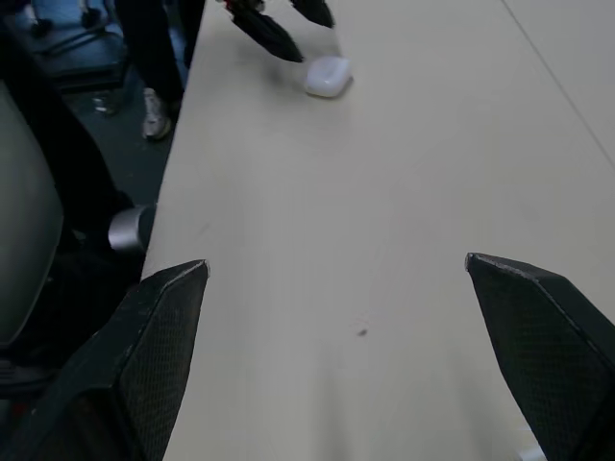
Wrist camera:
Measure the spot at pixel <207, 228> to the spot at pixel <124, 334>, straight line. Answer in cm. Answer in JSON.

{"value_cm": 25.3}

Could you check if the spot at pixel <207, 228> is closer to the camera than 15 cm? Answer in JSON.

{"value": false}

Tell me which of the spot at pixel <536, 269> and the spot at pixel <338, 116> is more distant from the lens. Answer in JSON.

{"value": "spot at pixel <338, 116>"}

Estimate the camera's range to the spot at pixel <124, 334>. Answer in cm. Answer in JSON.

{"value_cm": 6.4}

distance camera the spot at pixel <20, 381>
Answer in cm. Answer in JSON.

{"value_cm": 33.0}

